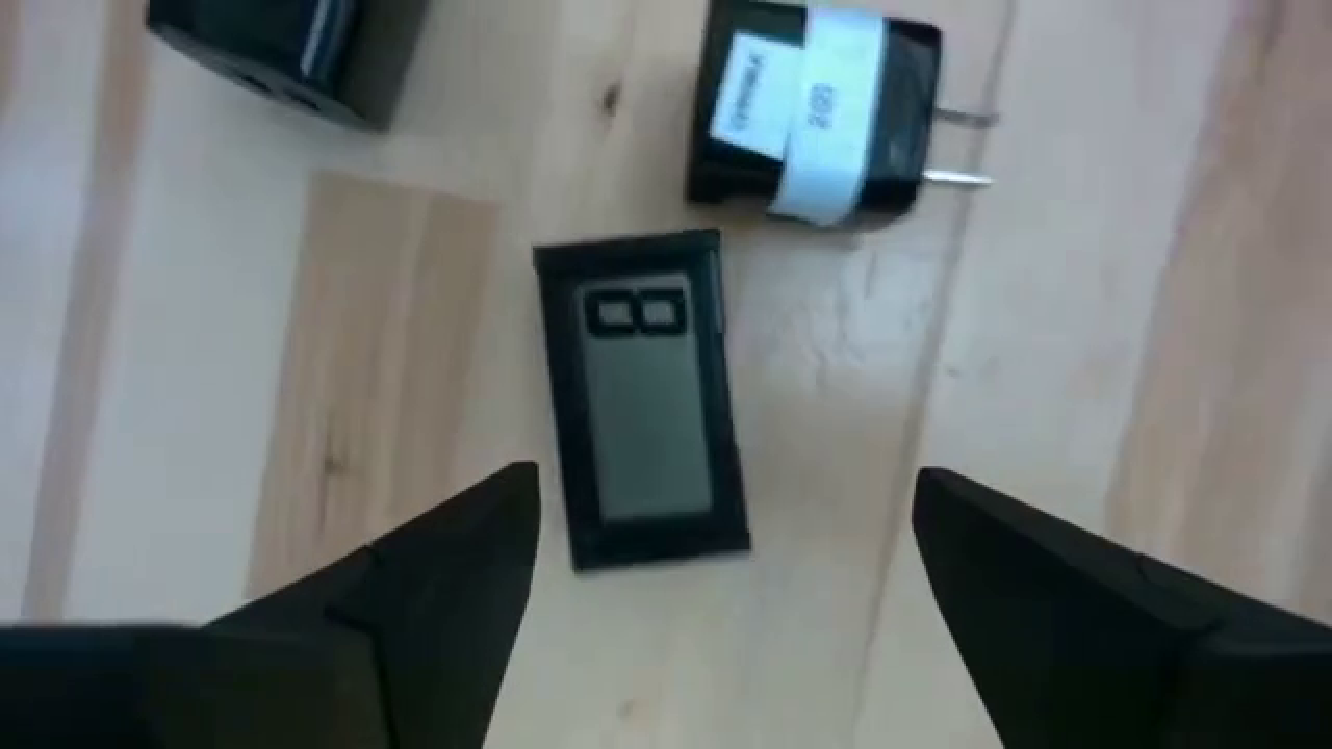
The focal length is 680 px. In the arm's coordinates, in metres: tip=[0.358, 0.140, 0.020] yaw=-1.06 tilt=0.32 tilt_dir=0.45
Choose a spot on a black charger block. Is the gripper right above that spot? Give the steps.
Black charger block: pixel (317, 53)
Going straight down, the gripper lands at: (720, 471)
Gap right in the picture ≈ -0.067 m
Gap up in the picture ≈ 0.069 m
Picture right, in the arm's axes = (cos(yaw), sin(yaw)) = (cos(-1.06), sin(-1.06)) = (0.489, -0.872)
Picture up, in the arm's axes = (-sin(yaw), cos(yaw)) = (0.872, 0.489)
Move = gap right × picture right + gap up × picture up = -0.067 × (0.489, -0.872) + 0.069 × (0.872, 0.489) = (0.027, 0.092) m
New position = tip + move = (0.358, 0.140) + (0.027, 0.092) = (0.385, 0.232) m
Length of the move = √(0.027² + 0.092²) = 0.096 m
Lined up (within 0.02 m)? 0.096 ≥ 0.02, so no
